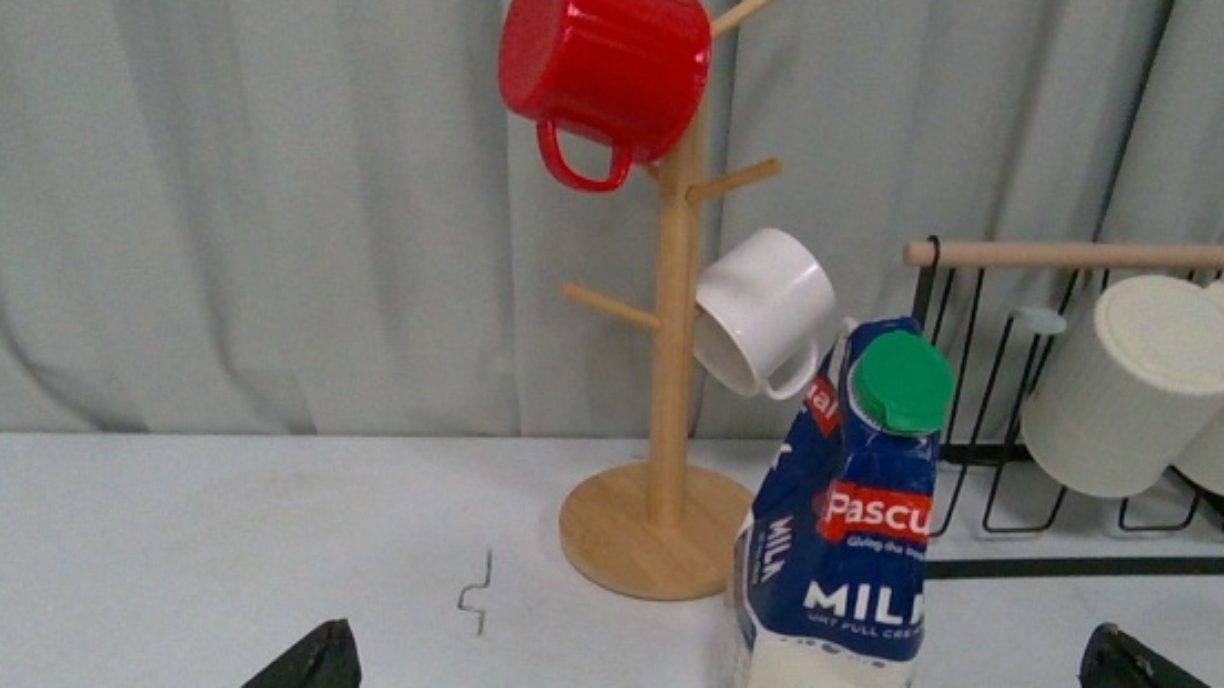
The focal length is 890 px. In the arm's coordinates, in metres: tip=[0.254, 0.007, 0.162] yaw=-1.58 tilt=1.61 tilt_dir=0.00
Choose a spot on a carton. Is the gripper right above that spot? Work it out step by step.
Carton: at (834, 587)
Where the gripper would land: below the picture
Error right in the picture ~ 0.065 m
Error up in the picture ~ 0.157 m
Picture right, in the arm's axes = (cos(yaw), sin(yaw)) = (cos(-1.58), sin(-1.58)) = (-0.009, -1.000)
Picture up, in the arm's axes = (-sin(yaw), cos(yaw)) = (1.000, -0.009)
Move = error right * picture right + error up * picture up = 0.065 * (-0.009, -1.000) + 0.157 * (1.000, -0.009) = (0.156, -0.066) m
New position = tip + move = (0.254, 0.007) + (0.156, -0.066) = (0.410, -0.059) m
Length of the move = sqrt(0.156**2 + (-0.066)**2) = 0.169 m
Lined up (within 0.02 m)? 0.169 >= 0.02, so no
